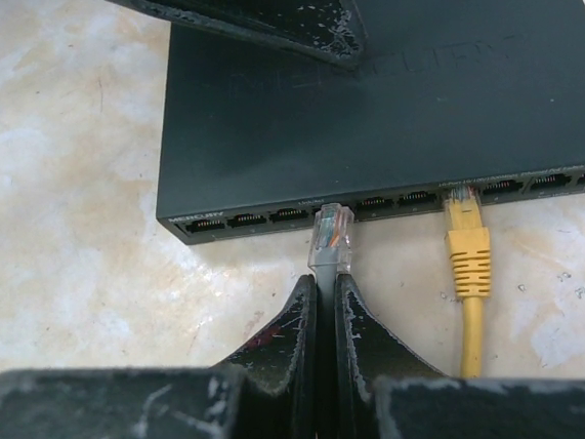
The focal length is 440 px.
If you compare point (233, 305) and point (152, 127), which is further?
point (152, 127)

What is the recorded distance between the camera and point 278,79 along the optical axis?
0.160 m

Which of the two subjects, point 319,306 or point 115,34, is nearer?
point 319,306

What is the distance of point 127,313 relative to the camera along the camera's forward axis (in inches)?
6.41

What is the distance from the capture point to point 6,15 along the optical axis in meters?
0.243

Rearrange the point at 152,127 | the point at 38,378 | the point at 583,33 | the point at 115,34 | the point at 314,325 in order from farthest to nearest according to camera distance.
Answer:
the point at 115,34, the point at 152,127, the point at 583,33, the point at 314,325, the point at 38,378

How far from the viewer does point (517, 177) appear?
133 millimetres

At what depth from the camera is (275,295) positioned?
0.155 m

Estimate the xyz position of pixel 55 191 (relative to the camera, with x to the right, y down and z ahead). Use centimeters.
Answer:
(-9.5, -1.1, 19.1)

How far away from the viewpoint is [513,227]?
0.487 ft

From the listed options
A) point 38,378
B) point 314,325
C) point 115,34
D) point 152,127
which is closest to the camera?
point 38,378

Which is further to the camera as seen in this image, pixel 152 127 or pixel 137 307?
pixel 152 127

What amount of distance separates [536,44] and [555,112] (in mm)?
29

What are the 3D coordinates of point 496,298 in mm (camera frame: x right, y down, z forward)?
(68, 26, 140)

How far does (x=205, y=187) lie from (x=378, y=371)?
0.093 m

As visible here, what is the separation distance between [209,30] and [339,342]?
0.093 meters

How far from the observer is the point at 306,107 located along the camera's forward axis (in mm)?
153

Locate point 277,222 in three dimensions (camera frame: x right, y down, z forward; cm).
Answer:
(-0.5, 0.1, 15.7)

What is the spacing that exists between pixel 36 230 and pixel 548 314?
0.191 m

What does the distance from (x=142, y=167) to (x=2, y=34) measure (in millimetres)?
120

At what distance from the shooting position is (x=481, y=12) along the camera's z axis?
0.512ft

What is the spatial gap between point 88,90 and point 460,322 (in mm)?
187

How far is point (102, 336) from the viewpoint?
6.32 inches
